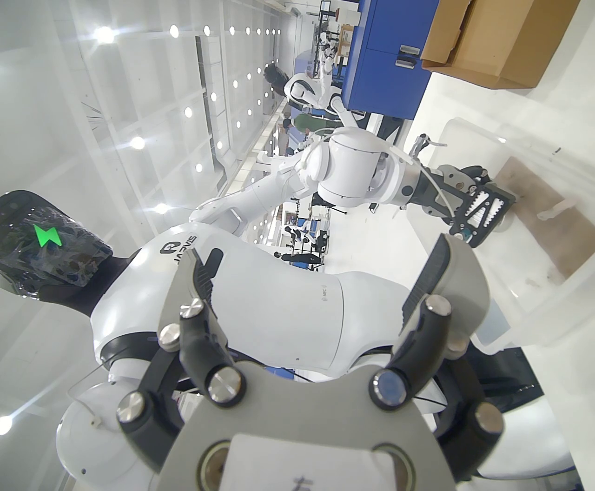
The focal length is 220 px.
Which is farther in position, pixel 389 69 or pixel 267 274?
pixel 389 69

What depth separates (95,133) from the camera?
2735 millimetres

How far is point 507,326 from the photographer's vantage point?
31.2cm

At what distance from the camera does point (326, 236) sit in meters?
4.124

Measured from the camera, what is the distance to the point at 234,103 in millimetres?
5516

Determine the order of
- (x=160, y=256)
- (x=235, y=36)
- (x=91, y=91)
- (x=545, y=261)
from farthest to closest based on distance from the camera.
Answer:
(x=235, y=36), (x=91, y=91), (x=160, y=256), (x=545, y=261)

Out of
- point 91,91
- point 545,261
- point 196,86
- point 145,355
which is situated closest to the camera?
point 545,261

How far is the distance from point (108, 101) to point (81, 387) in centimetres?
388.0

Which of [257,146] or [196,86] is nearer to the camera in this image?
[196,86]

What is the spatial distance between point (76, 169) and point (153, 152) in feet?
4.272

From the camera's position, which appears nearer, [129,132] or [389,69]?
[389,69]

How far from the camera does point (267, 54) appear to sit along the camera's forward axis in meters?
6.112

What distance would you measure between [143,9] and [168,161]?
7.382ft

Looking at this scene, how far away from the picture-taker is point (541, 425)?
250 millimetres

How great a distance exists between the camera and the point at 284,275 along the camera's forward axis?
475mm

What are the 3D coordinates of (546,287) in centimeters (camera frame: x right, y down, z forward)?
(30.3, 6.6, 26.9)

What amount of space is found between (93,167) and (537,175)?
410.0 centimetres

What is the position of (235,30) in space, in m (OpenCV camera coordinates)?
(-1.692, -4.788, 4.879)

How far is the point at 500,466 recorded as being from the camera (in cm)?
28.4

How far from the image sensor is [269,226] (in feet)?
15.756

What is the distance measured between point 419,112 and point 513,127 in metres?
0.342

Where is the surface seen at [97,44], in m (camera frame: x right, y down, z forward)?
(-2.705, -2.442, 2.456)

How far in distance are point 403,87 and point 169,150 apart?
4.232 m
